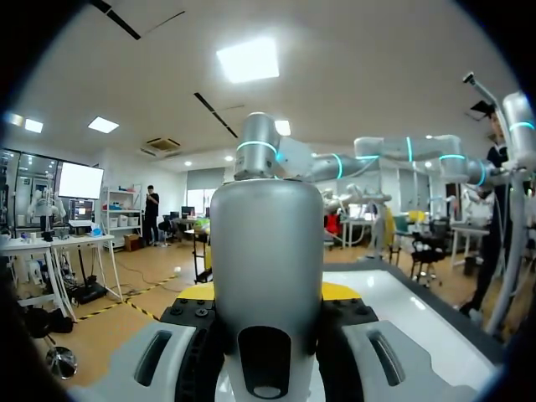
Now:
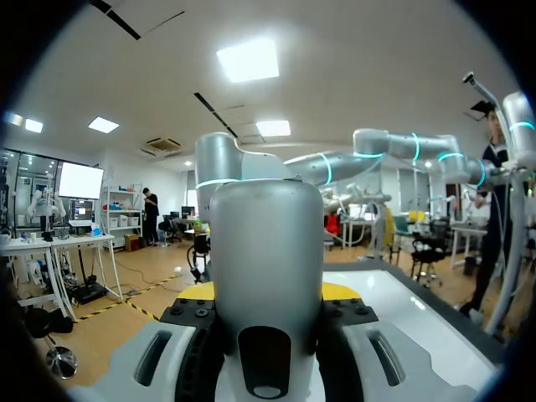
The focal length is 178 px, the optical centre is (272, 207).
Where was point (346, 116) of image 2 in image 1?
[346, 117]
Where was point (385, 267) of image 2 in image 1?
[385, 267]
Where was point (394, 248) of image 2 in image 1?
[393, 248]
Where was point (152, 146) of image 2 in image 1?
[152, 146]
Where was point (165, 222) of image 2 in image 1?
[165, 222]
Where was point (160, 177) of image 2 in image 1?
[160, 177]
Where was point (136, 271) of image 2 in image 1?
[136, 271]
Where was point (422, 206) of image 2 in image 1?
[422, 206]
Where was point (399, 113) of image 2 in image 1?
[399, 113]
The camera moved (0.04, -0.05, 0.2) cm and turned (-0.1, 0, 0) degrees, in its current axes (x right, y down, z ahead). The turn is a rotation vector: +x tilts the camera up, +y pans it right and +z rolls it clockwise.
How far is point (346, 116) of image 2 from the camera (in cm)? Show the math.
Match in image 1: (346, 117)
Lens distortion: too large to triangulate
Estimated depth: about 262.3 cm
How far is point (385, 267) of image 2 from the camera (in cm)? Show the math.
Match in image 1: (385, 267)
Lens distortion: too large to triangulate
Estimated depth: about 65.6 cm
